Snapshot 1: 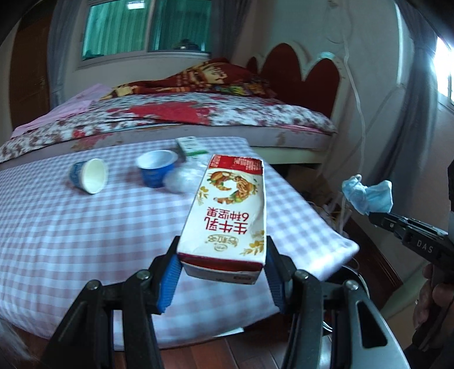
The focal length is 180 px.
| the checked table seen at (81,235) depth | 21 centimetres |
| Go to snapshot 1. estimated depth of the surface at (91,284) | 6 centimetres |
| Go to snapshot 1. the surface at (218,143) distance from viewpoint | 57 centimetres |
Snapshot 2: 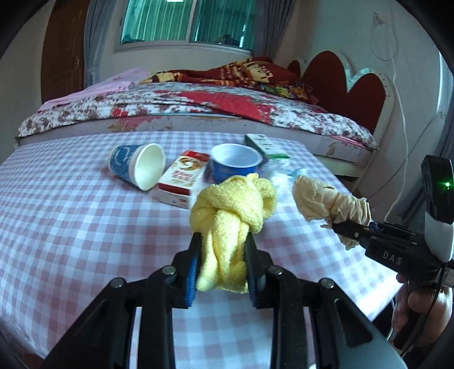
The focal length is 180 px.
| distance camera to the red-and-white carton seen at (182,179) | 24 centimetres |
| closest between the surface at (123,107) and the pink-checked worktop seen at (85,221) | the pink-checked worktop seen at (85,221) |
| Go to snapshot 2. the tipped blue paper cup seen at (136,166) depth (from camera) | 22 centimetres |
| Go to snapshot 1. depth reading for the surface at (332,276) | 47 centimetres |
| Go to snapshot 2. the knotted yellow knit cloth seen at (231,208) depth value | 11 centimetres |
